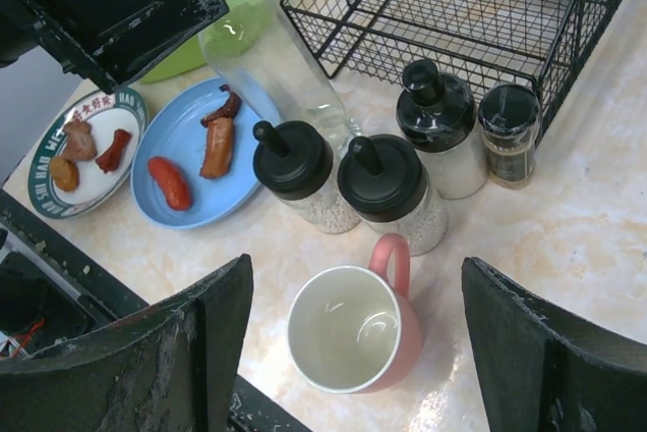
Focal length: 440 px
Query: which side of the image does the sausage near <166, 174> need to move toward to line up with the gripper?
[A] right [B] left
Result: [A]
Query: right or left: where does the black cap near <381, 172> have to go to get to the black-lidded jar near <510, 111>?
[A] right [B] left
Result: [A]
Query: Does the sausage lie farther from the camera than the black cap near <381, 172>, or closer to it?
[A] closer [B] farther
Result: [B]
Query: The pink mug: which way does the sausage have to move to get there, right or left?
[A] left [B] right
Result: [B]
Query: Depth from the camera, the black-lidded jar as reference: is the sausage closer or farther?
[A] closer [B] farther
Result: [B]
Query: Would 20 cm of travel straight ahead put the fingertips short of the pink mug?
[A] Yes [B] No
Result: [B]
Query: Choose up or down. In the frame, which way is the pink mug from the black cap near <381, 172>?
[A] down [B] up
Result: [A]
